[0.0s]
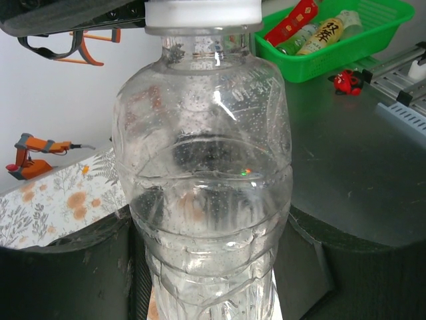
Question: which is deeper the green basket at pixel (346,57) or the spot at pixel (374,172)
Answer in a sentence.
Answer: The green basket at pixel (346,57), it's more distant.

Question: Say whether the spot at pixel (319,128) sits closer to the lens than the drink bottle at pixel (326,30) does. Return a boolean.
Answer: True

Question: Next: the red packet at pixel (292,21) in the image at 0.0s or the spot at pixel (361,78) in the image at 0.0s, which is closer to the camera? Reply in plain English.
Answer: Going with the spot at pixel (361,78) in the image at 0.0s.

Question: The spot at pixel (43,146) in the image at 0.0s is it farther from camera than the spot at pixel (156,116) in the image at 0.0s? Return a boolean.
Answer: True

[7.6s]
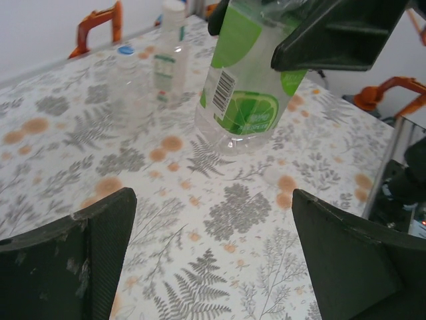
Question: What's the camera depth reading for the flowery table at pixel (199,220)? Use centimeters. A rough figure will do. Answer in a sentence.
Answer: That's 43 cm.

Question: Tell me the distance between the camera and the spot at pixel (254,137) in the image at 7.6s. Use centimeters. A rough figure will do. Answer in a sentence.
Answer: The spot at pixel (254,137) in the image at 7.6s sits about 21 cm away.

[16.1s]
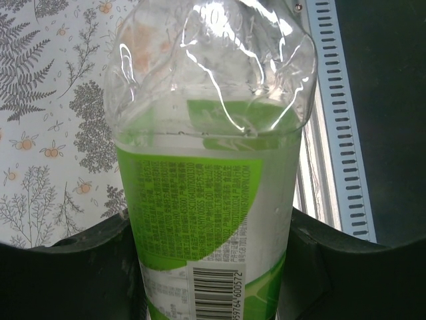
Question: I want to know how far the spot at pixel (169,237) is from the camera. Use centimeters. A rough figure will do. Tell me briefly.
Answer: 7 cm from the camera.

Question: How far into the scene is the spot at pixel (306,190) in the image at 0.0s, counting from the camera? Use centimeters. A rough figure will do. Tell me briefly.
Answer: Close to 50 cm.

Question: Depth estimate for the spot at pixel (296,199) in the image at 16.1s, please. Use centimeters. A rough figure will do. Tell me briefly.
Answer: 32 cm or so.

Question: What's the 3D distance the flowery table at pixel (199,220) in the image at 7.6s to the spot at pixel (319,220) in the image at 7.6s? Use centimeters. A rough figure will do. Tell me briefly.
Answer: ~33 cm

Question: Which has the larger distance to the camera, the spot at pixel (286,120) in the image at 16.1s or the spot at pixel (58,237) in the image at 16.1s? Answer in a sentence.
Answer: The spot at pixel (58,237) in the image at 16.1s lies farther out.

